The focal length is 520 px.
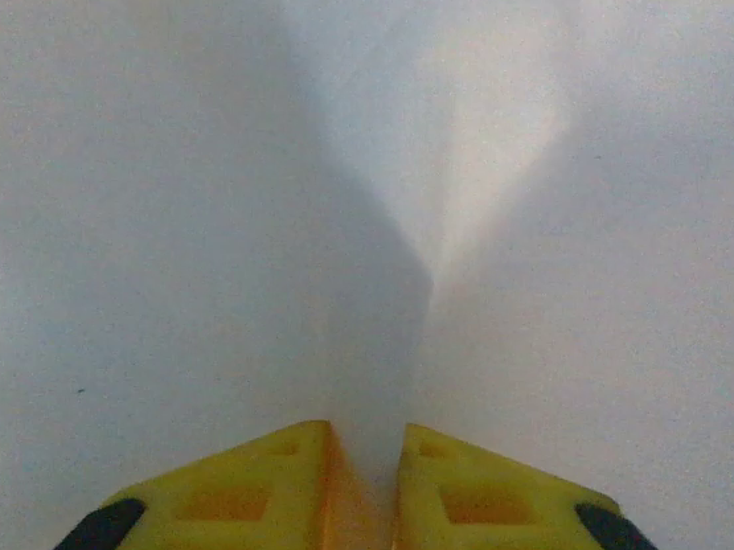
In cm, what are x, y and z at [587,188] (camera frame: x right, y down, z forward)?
(4.0, -1.6, 9.3)

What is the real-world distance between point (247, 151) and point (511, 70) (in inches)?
1.88

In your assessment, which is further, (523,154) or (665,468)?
(665,468)

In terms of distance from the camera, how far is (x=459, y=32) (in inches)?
3.36

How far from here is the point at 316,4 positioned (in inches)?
3.30

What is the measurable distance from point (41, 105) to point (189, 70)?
0.027 m

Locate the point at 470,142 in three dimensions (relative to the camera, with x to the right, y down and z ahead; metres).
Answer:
(0.018, -0.023, 0.090)

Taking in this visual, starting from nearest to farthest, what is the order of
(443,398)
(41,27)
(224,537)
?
(224,537), (41,27), (443,398)

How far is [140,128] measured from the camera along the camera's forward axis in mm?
89

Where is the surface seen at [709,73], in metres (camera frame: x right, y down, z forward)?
(0.058, -0.034, 0.087)

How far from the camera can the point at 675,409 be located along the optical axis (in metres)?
0.107

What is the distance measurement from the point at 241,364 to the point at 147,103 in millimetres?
52

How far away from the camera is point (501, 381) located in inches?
4.10

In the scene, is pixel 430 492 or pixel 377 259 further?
pixel 377 259

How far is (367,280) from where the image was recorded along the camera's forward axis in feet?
0.320

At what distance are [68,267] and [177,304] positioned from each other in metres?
0.022

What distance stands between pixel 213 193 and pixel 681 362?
0.316 feet

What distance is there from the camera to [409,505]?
0.066 metres

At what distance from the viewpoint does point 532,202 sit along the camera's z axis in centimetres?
9.4

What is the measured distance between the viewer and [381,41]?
86 mm

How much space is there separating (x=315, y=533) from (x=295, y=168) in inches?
2.30

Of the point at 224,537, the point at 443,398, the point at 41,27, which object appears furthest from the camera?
the point at 443,398
